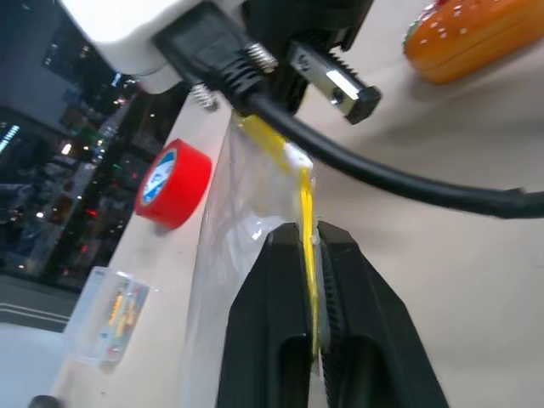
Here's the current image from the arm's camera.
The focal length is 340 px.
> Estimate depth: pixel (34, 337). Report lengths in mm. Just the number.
608
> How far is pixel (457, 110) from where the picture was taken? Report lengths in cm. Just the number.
17.7
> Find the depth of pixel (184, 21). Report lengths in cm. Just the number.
9.3
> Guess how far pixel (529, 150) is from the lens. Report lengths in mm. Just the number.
140
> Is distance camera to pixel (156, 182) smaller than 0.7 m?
Yes.
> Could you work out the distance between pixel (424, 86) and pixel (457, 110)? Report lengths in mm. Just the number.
32
